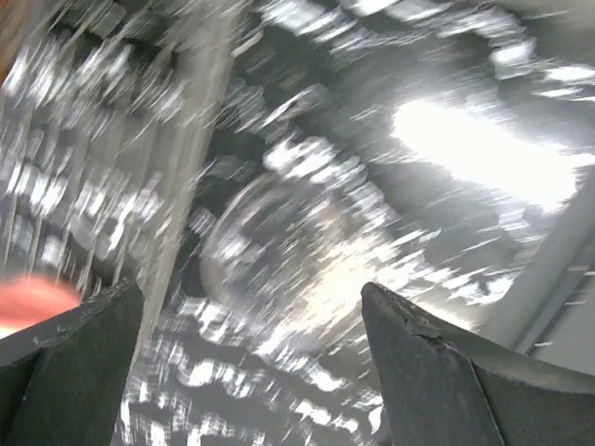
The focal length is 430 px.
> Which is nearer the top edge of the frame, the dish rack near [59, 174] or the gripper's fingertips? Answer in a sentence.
The dish rack near [59, 174] is nearer the top of the frame than the gripper's fingertips.
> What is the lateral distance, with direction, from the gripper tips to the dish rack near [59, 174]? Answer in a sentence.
The lateral move that lines the hand up with the dish rack is 18.9 centimeters to the left.
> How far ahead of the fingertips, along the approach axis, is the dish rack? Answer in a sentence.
Along the gripper's pointing direction, the dish rack lies ahead of the fingertips by 22.3 centimeters.
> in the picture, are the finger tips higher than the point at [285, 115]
No.
